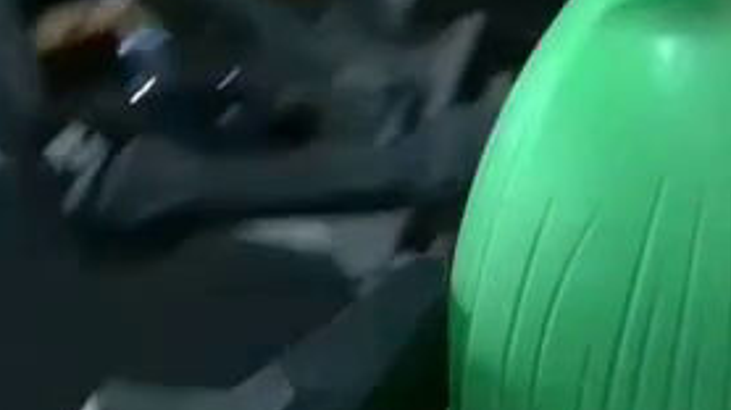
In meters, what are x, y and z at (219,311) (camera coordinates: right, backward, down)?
(-0.477, -3.167, 0.362)

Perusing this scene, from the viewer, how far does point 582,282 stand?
78 millimetres

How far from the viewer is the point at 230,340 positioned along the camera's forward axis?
313.1cm

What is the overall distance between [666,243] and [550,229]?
0.036ft

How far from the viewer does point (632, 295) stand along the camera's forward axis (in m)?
0.076

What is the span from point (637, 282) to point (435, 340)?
0.99 inches

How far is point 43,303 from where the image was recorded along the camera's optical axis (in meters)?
3.103

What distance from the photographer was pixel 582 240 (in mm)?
78

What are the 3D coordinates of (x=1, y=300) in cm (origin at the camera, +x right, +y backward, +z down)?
(-113.2, -308.8, 29.9)

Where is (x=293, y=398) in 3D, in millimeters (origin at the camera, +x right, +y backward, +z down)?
(-5, -73, 16)

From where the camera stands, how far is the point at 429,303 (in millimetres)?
93

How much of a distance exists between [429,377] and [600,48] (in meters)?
0.039

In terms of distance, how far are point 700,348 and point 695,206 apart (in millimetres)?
14

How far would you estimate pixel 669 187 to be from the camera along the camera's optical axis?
7.4cm

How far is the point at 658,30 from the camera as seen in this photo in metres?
0.075

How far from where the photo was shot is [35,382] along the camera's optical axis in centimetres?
299.9

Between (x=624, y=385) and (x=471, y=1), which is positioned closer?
(x=624, y=385)
